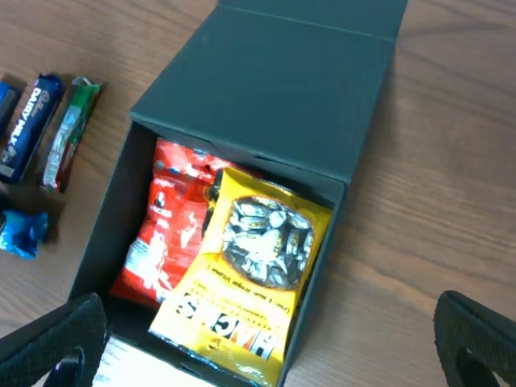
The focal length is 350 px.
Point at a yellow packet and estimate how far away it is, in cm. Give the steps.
Location: (226, 313)
Endpoints: (210, 360), (290, 191)
Apparent span = sqrt((290 - 210)^2 + (360 - 191)^2) = 187 px
True span: about 15.9 cm
Distance from the camera = focal length * true span / apparent span = 350 * 15.9 / 187 = 29.8 cm
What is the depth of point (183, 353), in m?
0.29
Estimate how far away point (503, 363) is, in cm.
6.7
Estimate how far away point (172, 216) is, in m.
0.33
